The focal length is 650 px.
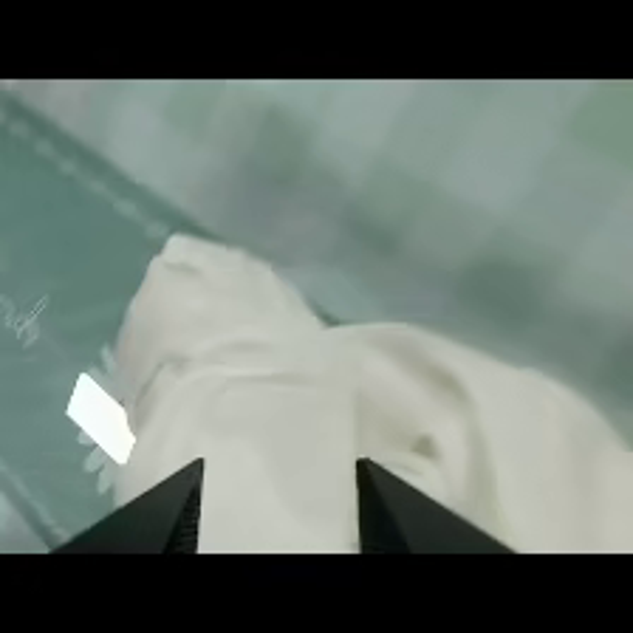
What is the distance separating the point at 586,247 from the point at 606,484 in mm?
103

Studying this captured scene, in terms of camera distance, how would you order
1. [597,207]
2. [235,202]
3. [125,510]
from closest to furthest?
[125,510] → [597,207] → [235,202]

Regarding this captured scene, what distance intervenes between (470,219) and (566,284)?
0.054 m

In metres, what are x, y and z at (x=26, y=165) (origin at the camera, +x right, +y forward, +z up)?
(-0.196, 0.513, 0.147)

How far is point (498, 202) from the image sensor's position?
30.3 cm

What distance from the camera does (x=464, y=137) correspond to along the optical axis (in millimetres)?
308

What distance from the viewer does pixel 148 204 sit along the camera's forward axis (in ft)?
1.440

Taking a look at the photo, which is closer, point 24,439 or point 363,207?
point 363,207

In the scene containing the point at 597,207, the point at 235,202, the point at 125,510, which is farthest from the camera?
the point at 235,202

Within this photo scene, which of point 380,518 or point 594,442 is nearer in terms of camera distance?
point 380,518

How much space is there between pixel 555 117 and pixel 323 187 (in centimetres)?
12.1

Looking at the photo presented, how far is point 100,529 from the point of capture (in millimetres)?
140

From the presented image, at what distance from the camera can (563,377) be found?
295 mm

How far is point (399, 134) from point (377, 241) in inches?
2.14

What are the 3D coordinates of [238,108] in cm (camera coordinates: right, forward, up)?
(-2.2, 38.8, 14.6)

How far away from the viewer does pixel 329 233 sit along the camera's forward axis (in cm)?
35.8

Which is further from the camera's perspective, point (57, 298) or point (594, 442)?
point (57, 298)

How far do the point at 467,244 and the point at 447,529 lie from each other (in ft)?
0.661

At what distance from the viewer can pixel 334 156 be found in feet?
1.149

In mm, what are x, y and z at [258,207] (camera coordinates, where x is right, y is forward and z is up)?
(-10, 385, 86)

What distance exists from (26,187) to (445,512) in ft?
1.521

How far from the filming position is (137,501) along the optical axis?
0.513 feet

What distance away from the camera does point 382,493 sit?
16.6 cm
